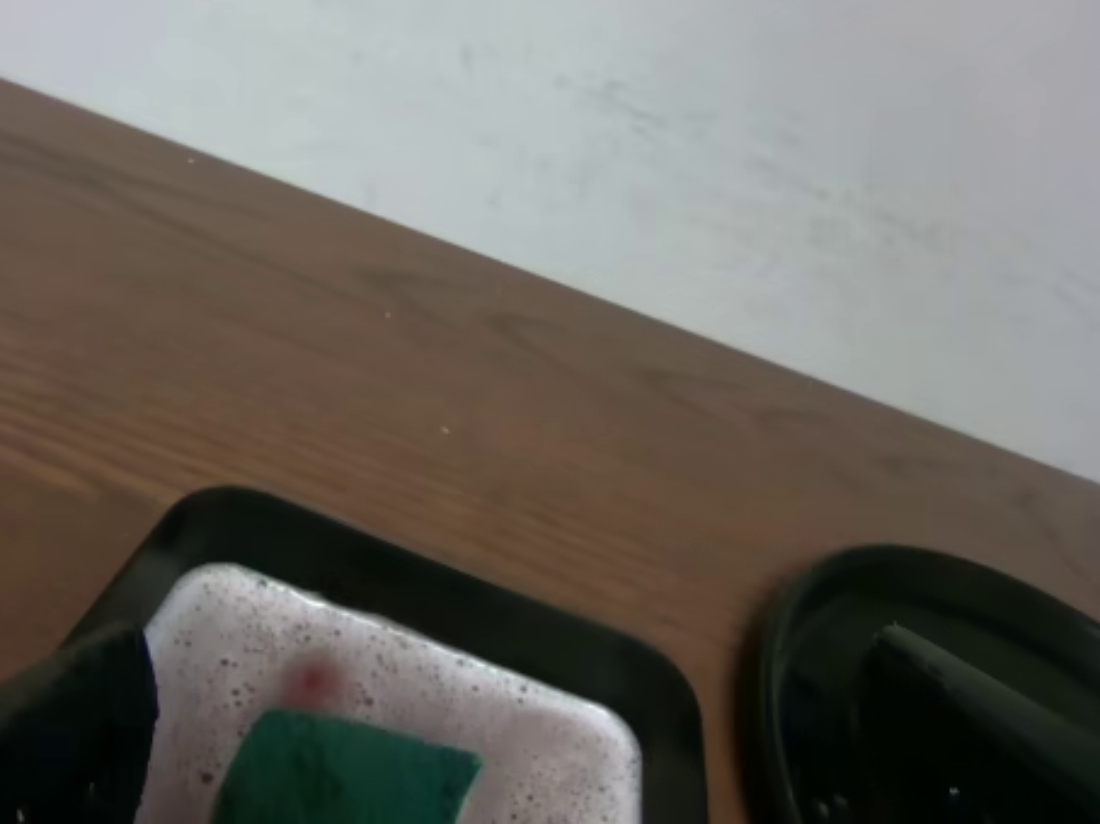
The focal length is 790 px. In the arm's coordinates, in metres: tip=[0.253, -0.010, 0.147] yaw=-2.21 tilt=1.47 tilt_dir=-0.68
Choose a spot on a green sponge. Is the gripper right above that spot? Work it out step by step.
Green sponge: at (345, 779)
Going straight down, the gripper lands: below the picture
Gap right in the picture ≈ 0.005 m
Gap up in the picture ≈ 0.059 m
Picture right, in the arm's axes = (cos(yaw), sin(yaw)) = (cos(-2.21), sin(-2.21)) = (-0.597, -0.803)
Picture up, in the arm's axes = (-sin(yaw), cos(yaw)) = (0.803, -0.597)
Move = gap right × picture right + gap up × picture up = 0.005 × (-0.597, -0.803) + 0.059 × (0.803, -0.597) = (0.044, -0.039) m
Target = tip + move = (0.253, -0.010) + (0.044, -0.039) = (0.297, -0.049) m
Distance to move = √(0.044² + (-0.039)²) = 0.059 m
Lined up (within 0.02 m)? 0.059 ≥ 0.02, so no
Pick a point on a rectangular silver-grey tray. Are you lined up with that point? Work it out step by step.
Rectangular silver-grey tray: at (432, 585)
Going straight down, the gripper lands: below the picture
Gap right in the picture ≈ 0.023 m
Gap up in the picture ≈ 0.133 m
Picture right, in the arm's axes = (cos(yaw), sin(yaw)) = (cos(-2.21), sin(-2.21)) = (-0.597, -0.803)
Picture up, in the arm's axes = (-sin(yaw), cos(yaw)) = (0.803, -0.597)
Move = gap right × picture right + gap up × picture up = 0.023 × (-0.597, -0.803) + 0.133 × (0.803, -0.597) = (0.093, -0.098) m
Target = tip + move = (0.253, -0.010) + (0.093, -0.098) = (0.346, -0.108) m
Distance to move = √(0.093² + (-0.098)²) = 0.135 m
Lined up (within 0.02 m)? 0.135 ≥ 0.02, so no
